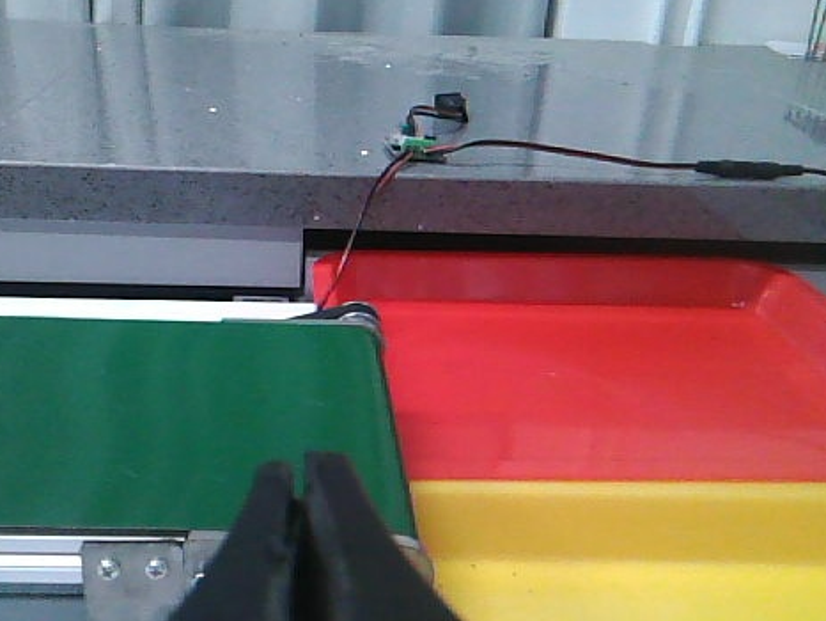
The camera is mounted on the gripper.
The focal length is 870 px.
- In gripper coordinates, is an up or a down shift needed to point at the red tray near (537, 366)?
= down
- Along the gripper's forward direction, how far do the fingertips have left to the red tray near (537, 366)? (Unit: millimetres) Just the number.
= 382
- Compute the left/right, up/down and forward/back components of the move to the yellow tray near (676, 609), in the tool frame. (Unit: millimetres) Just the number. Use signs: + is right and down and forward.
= [148, 173, 188]
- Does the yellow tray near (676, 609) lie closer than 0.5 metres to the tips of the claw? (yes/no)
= yes
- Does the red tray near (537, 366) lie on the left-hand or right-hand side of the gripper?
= right
